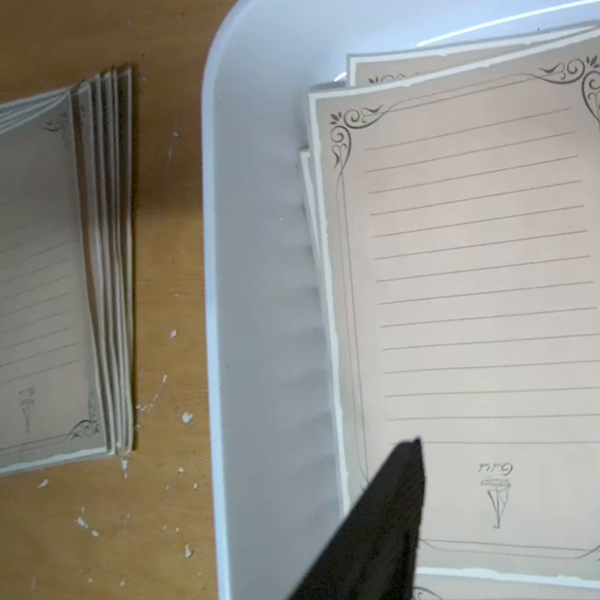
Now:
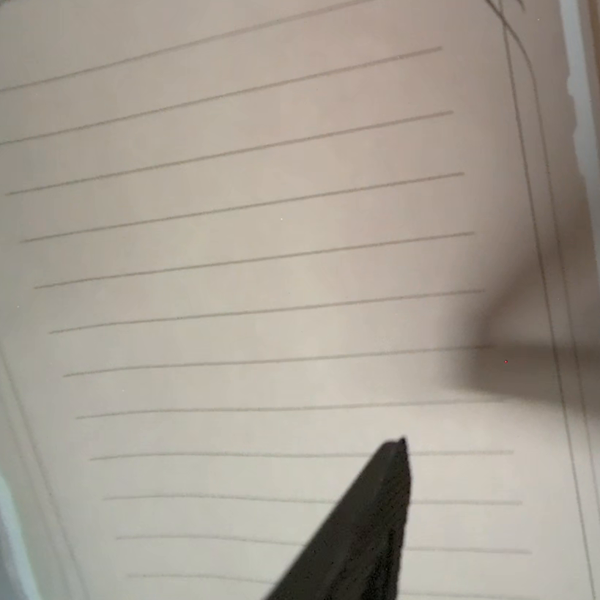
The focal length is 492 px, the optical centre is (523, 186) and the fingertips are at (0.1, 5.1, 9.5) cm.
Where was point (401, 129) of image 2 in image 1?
[555, 163]
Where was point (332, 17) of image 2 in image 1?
[529, 120]
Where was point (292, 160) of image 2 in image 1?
[505, 177]
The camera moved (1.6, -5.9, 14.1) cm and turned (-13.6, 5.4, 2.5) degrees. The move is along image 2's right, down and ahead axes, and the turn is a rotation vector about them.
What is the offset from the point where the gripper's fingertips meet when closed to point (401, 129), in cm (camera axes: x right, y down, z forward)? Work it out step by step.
Same point in image 1: (555, 163)
Lens distortion: small
Corrected for the turn = (555, 163) rotated by (13.6, -5.4, -2.5) degrees = (505, 42)
Parallax in x = 505 - 401 = 104 px
Pixels from centre = 505 - 523 = -18 px
Depth = (focal length · move right - pixels from centre · move ahead) / parallax = (492 · 1.6 - (-18) · 14.1) / 104 = (787.2 - (-253.8)) / 104 = 1041 / 104 = 10.0 cm
Right of the camera = (x - centre x) · depth / focal length = (401 - 523) · 10.0 / 492 = -2.5 cm
Down from the camera = (y - centre y) · depth / focal length = (129 - 186) · 10.0 / 492 = -1.2 cm
From the fingertips = (right, down, depth) - fingertips = (-2.5, -1.2, 10.0) - (0.1, 5.1, 9.5) = (-2.6, -6.3, 0.5) cm
Is that point where the fingertips would close? no
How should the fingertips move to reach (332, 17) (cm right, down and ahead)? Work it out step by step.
Same point in image 1: (529, 120)
Lens distortion: small
Corrected for the turn = (529, 120) rotated by (13.6, -5.4, -2.5) degrees = (475, -5)
Parallax in x = 475 - 332 = 143 px
Pixels from centre = 475 - 523 = -48 px
Depth = (focal length · move right - pixels from centre · move ahead) / parallax = (492 · 1.6 - (-48) · 14.1) / 143 = (787.2 - (-676.8)) / 143 = 1464 / 143 = 10.2 cm
Right of the camera ≈ -4.0 cm
Down from the camera ≈ -3.3 cm
From the fingertips = (right, down, depth) - fingertips = (-4.0, -3.3, 10.2) - (0.1, 5.1, 9.5) = (-4.1, -8.4, 0.7) cm
Is that point where the fingertips would close? no
